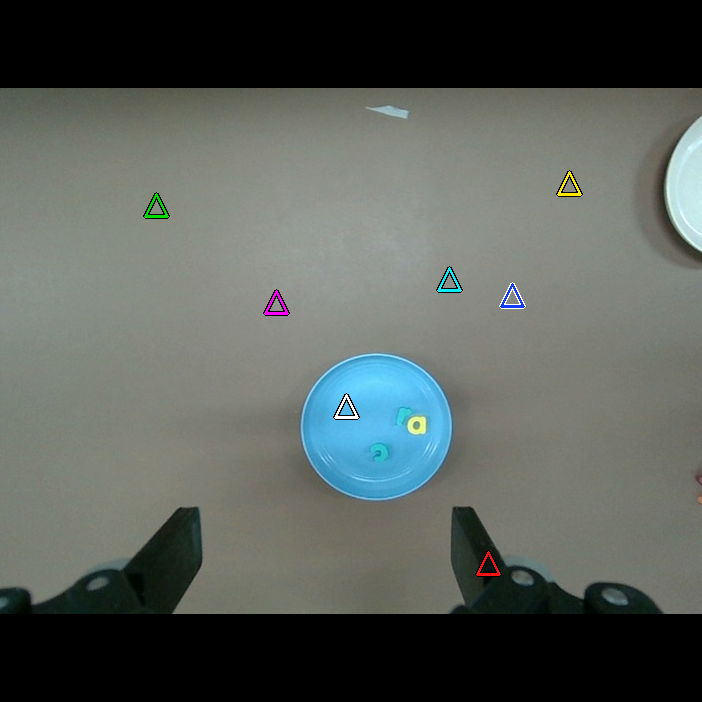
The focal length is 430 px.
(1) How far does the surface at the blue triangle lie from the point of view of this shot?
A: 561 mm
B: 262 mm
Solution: A
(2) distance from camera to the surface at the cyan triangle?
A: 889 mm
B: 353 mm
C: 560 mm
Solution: C
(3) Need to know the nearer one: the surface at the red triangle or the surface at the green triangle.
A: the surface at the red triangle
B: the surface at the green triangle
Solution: A
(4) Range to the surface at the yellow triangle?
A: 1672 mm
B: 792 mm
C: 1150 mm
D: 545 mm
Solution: D
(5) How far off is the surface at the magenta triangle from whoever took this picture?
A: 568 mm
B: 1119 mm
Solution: A
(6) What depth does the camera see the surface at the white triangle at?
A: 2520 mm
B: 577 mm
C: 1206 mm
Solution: B
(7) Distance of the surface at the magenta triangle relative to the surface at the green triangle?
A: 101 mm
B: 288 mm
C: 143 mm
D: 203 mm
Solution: D
